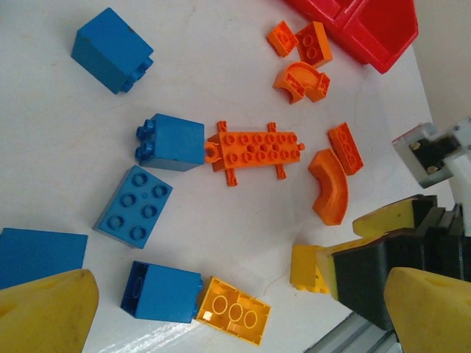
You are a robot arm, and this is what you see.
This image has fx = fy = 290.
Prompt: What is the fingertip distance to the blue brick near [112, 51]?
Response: 17 centimetres

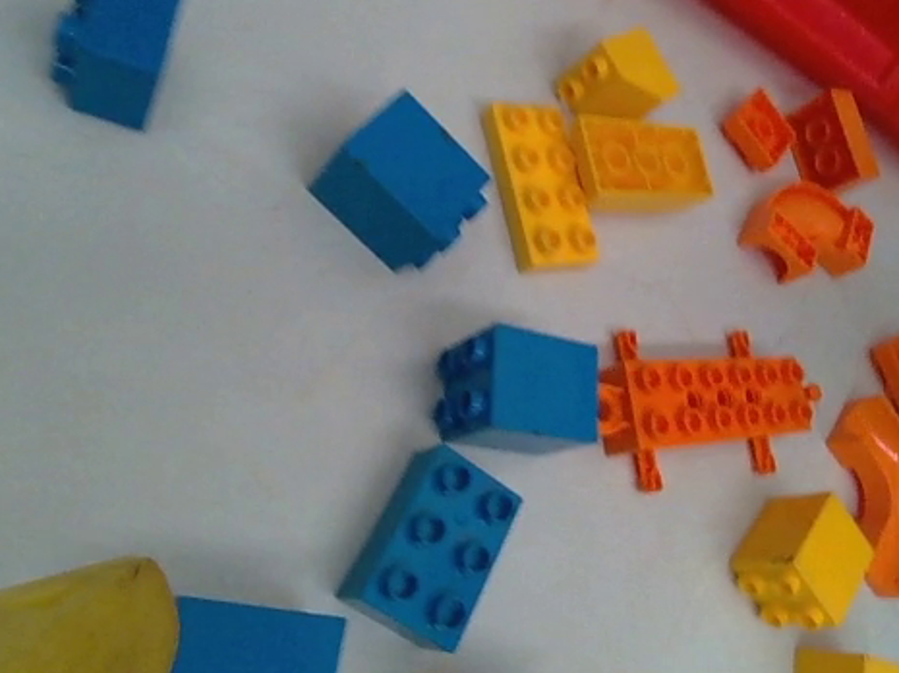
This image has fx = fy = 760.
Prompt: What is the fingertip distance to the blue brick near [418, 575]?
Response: 12 centimetres

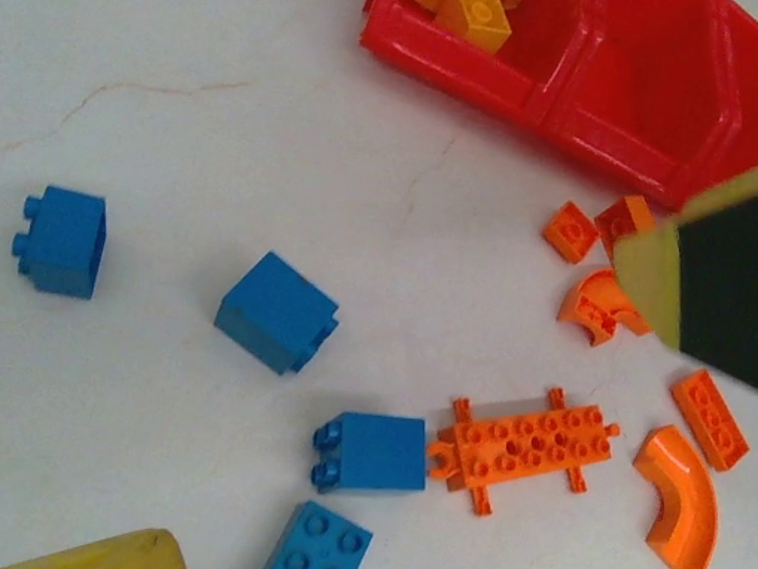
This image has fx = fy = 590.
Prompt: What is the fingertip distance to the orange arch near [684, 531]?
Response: 29 centimetres

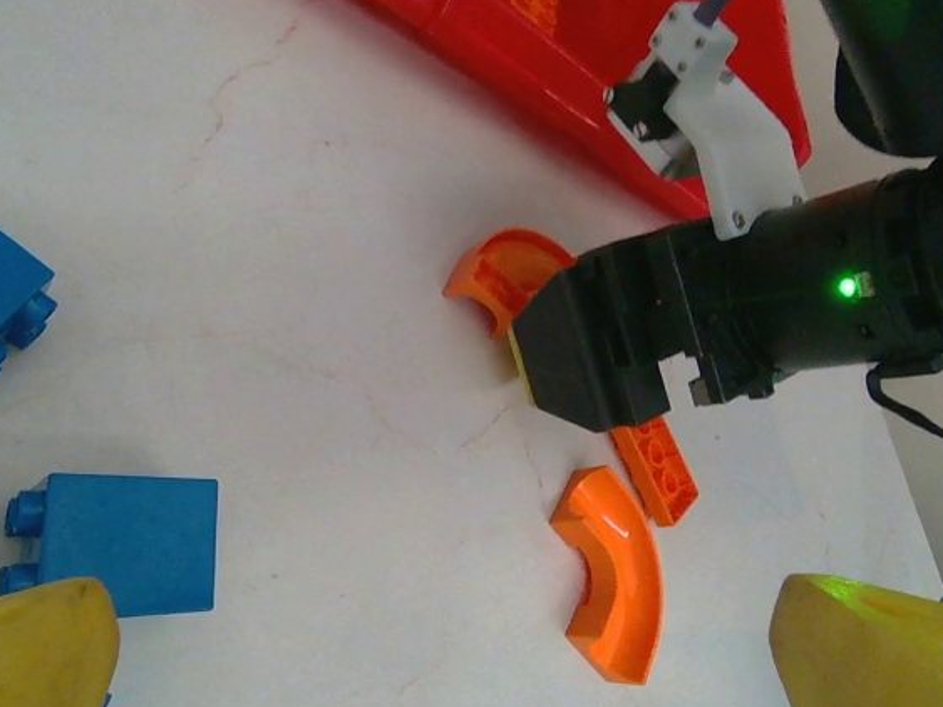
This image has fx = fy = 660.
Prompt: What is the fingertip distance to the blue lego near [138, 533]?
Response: 9 centimetres

